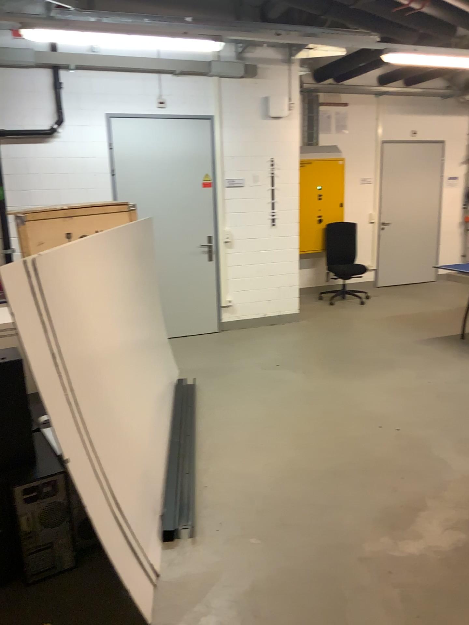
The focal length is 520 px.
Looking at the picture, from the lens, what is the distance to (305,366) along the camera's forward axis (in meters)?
4.65

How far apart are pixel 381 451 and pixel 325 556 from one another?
3.33ft

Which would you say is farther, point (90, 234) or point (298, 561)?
point (90, 234)

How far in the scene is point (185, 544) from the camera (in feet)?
7.66

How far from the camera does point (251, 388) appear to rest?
13.7 feet

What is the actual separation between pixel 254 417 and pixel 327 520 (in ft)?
4.03

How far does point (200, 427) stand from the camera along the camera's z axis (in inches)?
138

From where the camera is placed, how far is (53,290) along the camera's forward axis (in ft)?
6.47

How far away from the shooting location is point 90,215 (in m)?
3.72

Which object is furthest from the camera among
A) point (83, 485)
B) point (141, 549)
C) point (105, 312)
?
point (105, 312)

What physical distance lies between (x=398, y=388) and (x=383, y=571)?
2.11 m

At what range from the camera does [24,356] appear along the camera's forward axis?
1.71m

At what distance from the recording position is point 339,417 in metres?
3.57

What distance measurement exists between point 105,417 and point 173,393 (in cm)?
172

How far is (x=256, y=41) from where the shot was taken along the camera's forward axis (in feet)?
14.4

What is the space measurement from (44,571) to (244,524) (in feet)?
2.93

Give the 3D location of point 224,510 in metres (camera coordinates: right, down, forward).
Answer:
(-0.04, 1.02, 2.57)

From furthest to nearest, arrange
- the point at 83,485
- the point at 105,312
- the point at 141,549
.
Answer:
the point at 105,312 > the point at 141,549 > the point at 83,485

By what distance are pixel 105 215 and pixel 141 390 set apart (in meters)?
1.39

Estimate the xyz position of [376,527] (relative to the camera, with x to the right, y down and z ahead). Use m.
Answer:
(0.66, 1.03, 2.40)

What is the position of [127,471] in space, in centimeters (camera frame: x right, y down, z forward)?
(-48, 75, 234)
